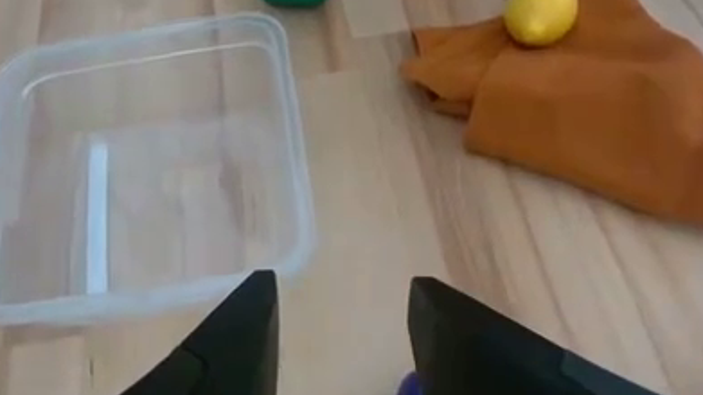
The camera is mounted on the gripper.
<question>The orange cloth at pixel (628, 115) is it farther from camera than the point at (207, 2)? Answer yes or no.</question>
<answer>no</answer>
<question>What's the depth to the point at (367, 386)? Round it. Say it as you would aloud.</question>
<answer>thirty centimetres</answer>
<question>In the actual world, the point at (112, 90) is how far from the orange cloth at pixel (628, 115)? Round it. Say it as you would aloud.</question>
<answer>thirty centimetres</answer>
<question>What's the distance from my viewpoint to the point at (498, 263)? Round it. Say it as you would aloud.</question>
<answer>thirty-three centimetres</answer>
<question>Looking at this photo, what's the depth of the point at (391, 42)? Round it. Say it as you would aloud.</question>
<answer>forty-one centimetres</answer>
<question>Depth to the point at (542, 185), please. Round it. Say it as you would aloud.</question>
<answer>thirty-six centimetres</answer>
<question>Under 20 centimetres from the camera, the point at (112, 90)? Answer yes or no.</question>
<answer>no</answer>
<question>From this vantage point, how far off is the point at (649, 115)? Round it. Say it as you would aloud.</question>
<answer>thirty-three centimetres</answer>
